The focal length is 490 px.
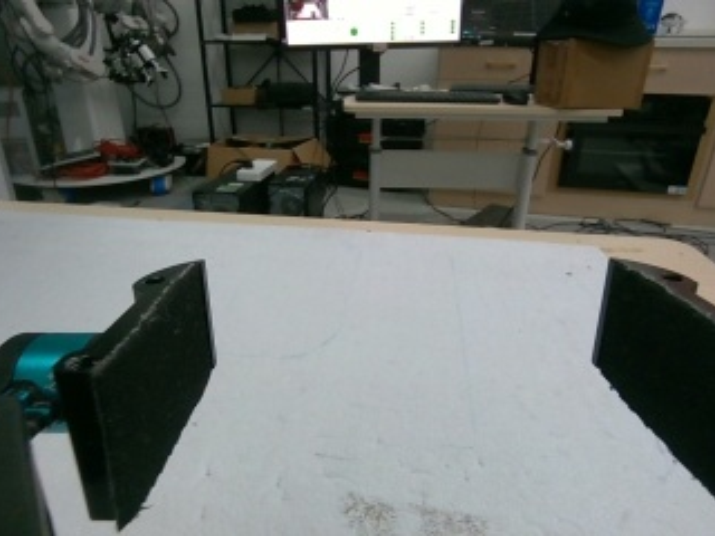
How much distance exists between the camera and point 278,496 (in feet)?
0.586

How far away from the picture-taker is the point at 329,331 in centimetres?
28.4

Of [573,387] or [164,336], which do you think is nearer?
[164,336]

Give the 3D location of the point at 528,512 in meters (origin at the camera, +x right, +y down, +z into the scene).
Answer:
(0.061, 0.087, 0.173)

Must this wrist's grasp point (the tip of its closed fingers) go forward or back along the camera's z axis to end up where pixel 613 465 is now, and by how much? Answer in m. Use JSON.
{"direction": "forward", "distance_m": 0.081}

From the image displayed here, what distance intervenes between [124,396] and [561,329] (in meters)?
0.268

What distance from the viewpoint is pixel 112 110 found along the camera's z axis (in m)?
2.913

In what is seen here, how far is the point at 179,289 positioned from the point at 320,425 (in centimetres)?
14.3

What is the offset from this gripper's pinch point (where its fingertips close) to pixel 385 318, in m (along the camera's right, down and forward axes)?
(0.009, 0.024, 0.184)

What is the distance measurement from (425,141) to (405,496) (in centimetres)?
255.4

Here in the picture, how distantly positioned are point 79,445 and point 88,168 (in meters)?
3.076

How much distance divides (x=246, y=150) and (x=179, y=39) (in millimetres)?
1191

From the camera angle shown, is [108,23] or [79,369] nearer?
[79,369]

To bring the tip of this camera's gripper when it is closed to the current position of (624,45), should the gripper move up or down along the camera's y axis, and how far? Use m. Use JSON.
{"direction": "up", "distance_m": 0.606}

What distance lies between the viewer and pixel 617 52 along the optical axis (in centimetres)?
132.2

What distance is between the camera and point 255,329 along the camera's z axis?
11.21 inches

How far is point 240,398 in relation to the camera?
0.749 ft

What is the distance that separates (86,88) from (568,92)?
2.535m

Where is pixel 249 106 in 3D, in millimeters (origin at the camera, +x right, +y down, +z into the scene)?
(-685, -1024, 3054)

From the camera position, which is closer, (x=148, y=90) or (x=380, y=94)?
(x=380, y=94)

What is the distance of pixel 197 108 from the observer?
332.8 cm

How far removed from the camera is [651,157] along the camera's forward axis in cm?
245.3

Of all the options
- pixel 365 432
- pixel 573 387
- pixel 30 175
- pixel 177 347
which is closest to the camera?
pixel 177 347

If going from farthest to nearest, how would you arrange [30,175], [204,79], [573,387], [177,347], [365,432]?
[204,79] > [30,175] > [573,387] > [365,432] > [177,347]

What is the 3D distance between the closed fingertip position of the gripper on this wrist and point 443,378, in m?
0.145

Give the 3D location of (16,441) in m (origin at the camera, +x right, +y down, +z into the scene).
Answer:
(-0.037, 0.019, 0.053)

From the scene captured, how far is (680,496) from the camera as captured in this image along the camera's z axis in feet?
0.590
